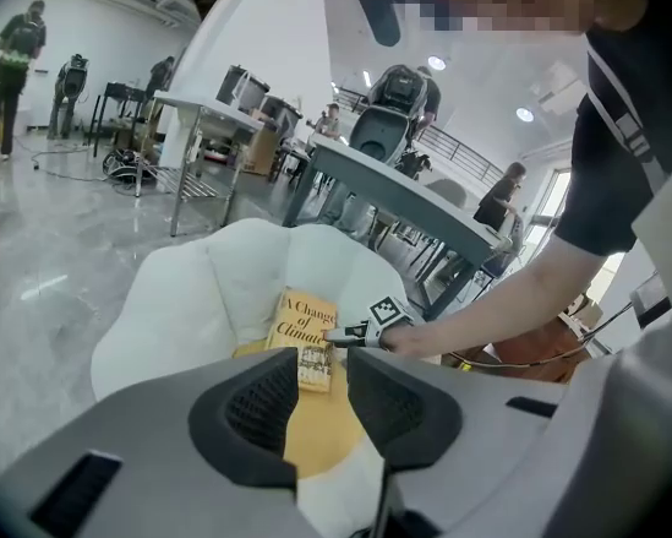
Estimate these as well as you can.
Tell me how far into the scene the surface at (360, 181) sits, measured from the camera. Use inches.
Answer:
24.6 inches
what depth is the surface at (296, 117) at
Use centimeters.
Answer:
239.9 centimeters
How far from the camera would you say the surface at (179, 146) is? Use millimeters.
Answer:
1107 millimeters
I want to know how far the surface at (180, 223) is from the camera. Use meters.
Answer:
1.077 meters
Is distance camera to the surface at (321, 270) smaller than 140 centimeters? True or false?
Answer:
true
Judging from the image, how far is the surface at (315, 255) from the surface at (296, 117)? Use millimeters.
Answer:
3060 millimeters
